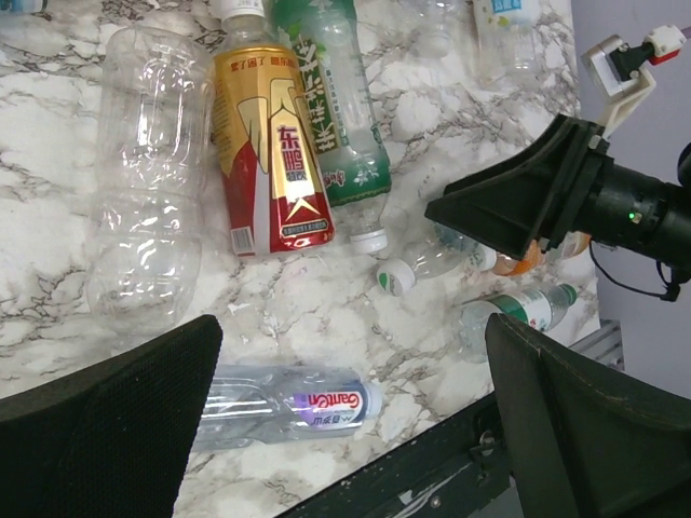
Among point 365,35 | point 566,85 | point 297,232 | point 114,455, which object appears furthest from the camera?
point 566,85

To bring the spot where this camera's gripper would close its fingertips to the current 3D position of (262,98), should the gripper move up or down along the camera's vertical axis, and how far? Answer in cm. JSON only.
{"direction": "up", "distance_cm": 12.6}

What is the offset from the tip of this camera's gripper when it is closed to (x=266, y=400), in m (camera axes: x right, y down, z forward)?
(-0.057, 0.078, 0.177)

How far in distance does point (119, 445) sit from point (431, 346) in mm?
432

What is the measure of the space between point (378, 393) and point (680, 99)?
626 millimetres

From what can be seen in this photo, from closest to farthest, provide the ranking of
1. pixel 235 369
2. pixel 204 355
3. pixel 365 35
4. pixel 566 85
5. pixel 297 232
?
pixel 204 355 → pixel 297 232 → pixel 235 369 → pixel 365 35 → pixel 566 85

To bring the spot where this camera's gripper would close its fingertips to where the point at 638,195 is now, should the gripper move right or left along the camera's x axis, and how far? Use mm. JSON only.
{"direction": "right", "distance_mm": 205}

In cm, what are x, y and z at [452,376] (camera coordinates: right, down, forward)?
(12.1, 13.2, 51.8)

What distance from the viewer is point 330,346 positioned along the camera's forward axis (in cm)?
41.8

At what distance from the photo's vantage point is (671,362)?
722 millimetres

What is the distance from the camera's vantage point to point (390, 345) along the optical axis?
1.517ft

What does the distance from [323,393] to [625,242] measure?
0.249 meters

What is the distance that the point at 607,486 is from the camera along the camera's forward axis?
73 millimetres

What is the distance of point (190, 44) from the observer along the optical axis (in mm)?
300

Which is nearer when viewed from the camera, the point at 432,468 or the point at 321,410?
the point at 321,410

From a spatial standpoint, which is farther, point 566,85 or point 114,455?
point 566,85

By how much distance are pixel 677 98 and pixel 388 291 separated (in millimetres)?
564

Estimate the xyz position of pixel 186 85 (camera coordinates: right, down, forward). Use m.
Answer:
(-0.100, -0.109, 0.301)

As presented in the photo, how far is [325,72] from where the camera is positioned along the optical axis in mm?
355

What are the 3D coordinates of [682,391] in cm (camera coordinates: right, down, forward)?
(54.7, 21.4, 71.6)

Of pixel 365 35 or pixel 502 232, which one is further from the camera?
pixel 365 35

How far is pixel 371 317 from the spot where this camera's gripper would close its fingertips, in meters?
0.303

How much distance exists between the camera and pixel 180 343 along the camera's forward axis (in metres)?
0.122

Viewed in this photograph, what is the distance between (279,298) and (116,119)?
17.3 cm

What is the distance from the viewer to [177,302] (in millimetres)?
338

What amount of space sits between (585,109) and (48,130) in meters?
0.742

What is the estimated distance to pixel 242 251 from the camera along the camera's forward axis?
1.112 ft
